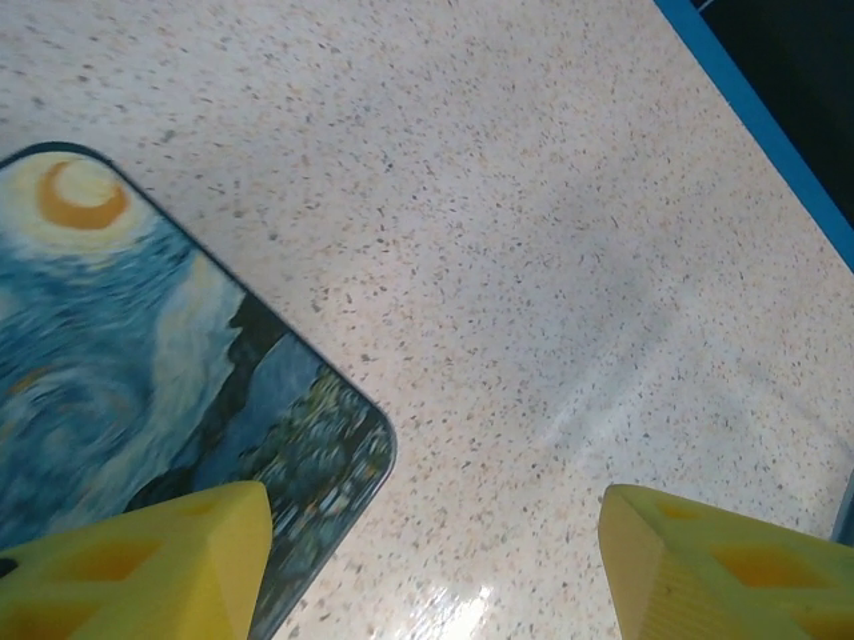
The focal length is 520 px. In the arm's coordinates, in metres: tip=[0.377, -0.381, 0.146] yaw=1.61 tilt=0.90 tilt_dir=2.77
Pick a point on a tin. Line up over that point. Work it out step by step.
Tin: at (146, 348)
Going straight down, the gripper lands at: (343, 505)
Error right in the image ≈ -0.054 m
Error up in the image ≈ 0.037 m
Image right, in the arm's axes = (cos(yaw), sin(yaw)) = (cos(1.61), sin(1.61)) = (-0.039, 0.999)
Image up, in the arm's axes = (-sin(yaw), cos(yaw)) = (-0.999, -0.039)
Move = error right × image right + error up × image up = -0.054 × (-0.039, 0.999) + 0.037 × (-0.999, -0.039) = (-0.035, -0.055) m
New position = tip + move = (0.377, -0.381) + (-0.035, -0.055) = (0.342, -0.436) m
Length of the move = √((-0.035)² + (-0.055)²) = 0.065 m
Lined up before the move (within 0.02 m)? 0.065 ≥ 0.02, so no
